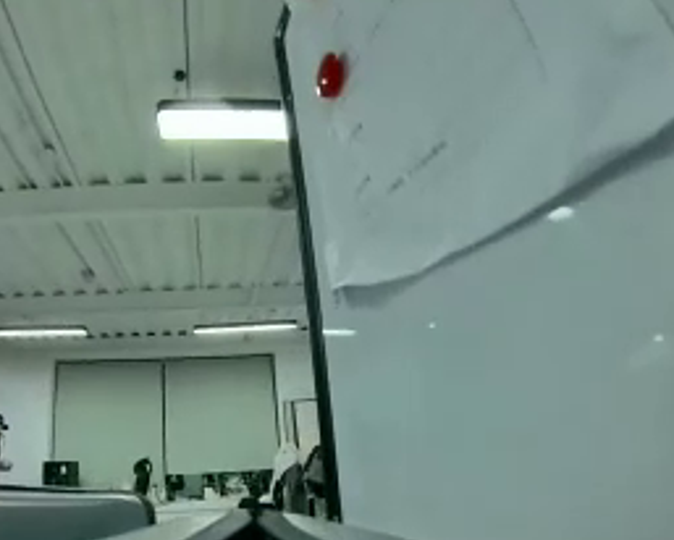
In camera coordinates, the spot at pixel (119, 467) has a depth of 11.5 ft.
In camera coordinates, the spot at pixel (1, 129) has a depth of 5.5 ft.
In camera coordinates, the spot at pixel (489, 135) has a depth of 0.5 ft.
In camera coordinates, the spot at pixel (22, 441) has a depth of 11.2 ft.
